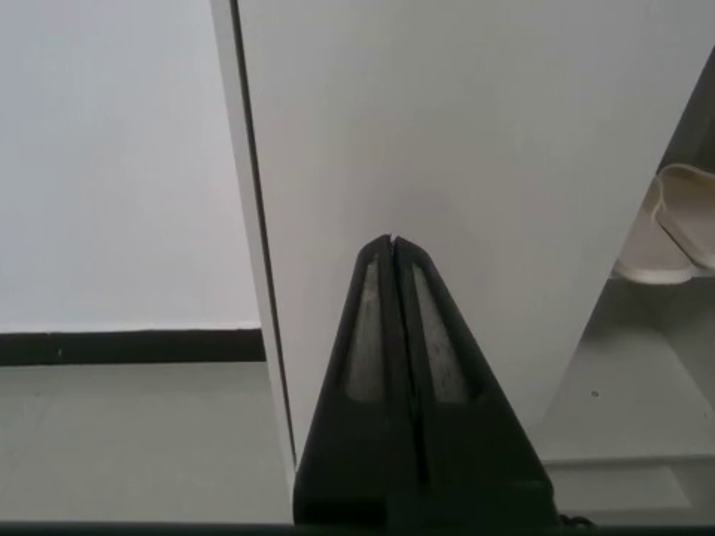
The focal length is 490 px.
the surface at [197, 252] depth from viewpoint: 0.68 m
dist the surface at [475, 145] to the surface at [76, 252]: 0.60 m
spatial distance the surface at [519, 311] to the surface at [414, 113]: 0.19 m
nearest to cam (the surface at [76, 252]|the surface at [475, 145]): the surface at [475, 145]
camera-nearest of the surface at [413, 227] and the surface at [414, 113]: the surface at [414, 113]
the surface at [519, 311] distance from lens: 0.39 m
